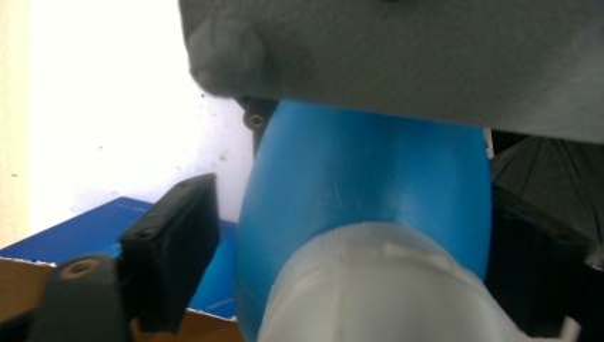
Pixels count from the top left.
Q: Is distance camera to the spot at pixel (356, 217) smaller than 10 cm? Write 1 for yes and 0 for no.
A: 1
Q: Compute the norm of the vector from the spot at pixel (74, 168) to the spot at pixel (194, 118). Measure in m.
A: 0.178
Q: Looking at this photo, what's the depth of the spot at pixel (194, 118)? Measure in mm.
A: 367
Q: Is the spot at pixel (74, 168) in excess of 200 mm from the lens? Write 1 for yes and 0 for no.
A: 1
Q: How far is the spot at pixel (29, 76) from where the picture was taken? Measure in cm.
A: 37.0
